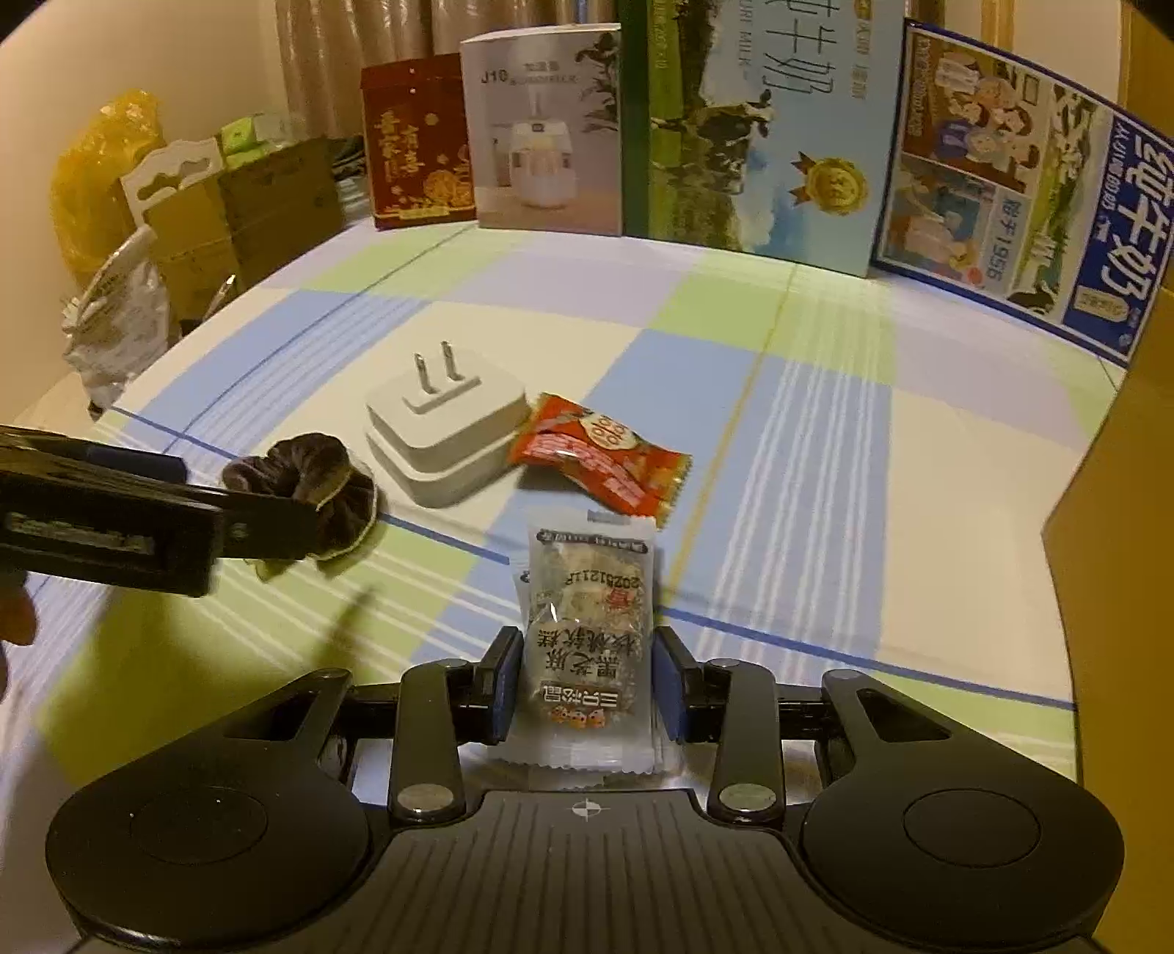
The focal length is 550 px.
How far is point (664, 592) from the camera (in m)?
0.184
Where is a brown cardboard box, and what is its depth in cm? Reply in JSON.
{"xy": [242, 223], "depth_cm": 81.1}
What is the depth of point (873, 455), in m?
0.227
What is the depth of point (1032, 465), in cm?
21.9
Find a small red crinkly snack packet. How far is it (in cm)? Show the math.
Pixel: (637, 478)
Edges: (526, 425), (678, 493)
Apparent size = sqrt((678 - 526)**2 + (493 - 425)**2) = 167 px
Real size ~ 6.6 cm
Distance from the camera = focal length * real size / apparent size = 550 * 6.6 / 167 = 21.7 cm
